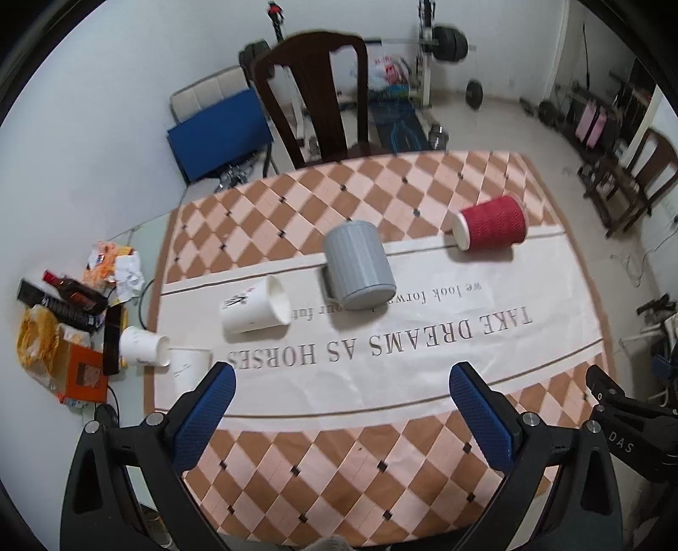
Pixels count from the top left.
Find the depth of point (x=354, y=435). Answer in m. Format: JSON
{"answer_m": 0.298}

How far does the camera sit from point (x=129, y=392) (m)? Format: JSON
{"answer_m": 0.352}

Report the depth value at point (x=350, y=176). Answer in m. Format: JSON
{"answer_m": 0.467}

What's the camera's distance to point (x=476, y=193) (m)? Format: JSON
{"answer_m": 0.420}

